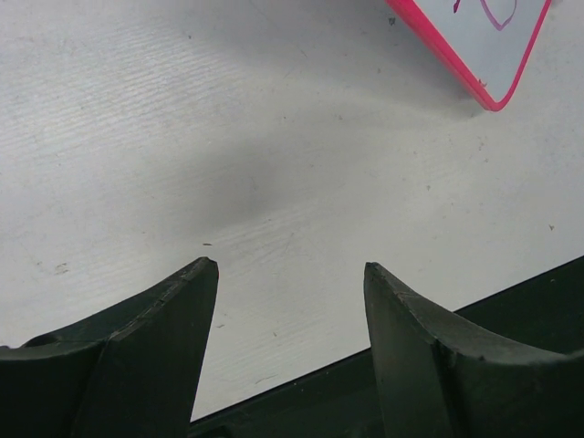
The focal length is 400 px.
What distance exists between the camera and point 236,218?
0.26 metres

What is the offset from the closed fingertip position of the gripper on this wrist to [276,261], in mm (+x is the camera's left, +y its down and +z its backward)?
(9, 10, -121)

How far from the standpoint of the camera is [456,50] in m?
0.18

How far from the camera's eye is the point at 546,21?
0.28 metres

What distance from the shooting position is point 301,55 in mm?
244

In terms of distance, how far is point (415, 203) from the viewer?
285 millimetres

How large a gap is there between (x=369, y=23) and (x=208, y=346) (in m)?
0.24

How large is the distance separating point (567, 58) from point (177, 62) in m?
0.28

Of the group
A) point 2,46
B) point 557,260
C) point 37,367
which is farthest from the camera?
point 557,260

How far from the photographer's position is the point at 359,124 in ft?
0.86

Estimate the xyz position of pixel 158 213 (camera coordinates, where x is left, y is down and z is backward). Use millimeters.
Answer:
(82, -3, -246)

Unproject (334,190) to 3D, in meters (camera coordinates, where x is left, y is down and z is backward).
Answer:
(-0.029, -0.019, -0.269)

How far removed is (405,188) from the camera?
28.0 cm

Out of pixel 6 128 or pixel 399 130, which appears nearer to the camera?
pixel 6 128

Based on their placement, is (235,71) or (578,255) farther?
(578,255)

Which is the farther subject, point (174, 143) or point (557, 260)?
point (557, 260)

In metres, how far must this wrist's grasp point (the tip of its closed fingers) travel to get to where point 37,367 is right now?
0.10

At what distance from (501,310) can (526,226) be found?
0.07 metres

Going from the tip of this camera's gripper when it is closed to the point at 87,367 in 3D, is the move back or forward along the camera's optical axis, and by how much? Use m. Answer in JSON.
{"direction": "back", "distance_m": 0.085}

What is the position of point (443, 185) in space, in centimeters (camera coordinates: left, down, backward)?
(-11.1, -2.4, -28.6)

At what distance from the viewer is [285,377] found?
293 mm

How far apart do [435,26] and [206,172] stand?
150 millimetres

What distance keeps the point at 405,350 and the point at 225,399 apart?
236mm

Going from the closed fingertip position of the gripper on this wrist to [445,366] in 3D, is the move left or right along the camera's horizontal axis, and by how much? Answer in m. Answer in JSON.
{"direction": "right", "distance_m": 0.026}

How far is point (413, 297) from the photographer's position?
0.10 meters

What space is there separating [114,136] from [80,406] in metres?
0.20

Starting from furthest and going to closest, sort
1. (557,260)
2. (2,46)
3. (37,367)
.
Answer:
1. (557,260)
2. (2,46)
3. (37,367)
